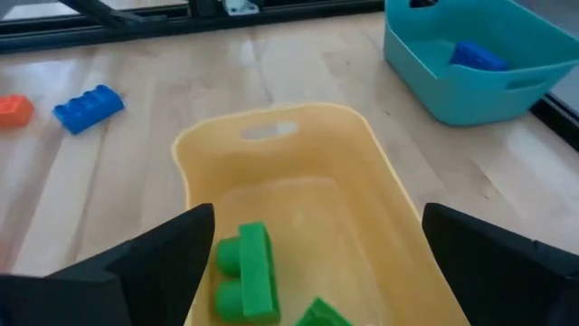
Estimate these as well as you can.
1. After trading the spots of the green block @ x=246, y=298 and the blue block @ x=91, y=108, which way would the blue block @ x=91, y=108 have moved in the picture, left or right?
right
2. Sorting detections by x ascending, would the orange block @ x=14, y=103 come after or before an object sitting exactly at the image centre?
before
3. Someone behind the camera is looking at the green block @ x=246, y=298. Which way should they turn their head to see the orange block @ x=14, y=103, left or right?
left
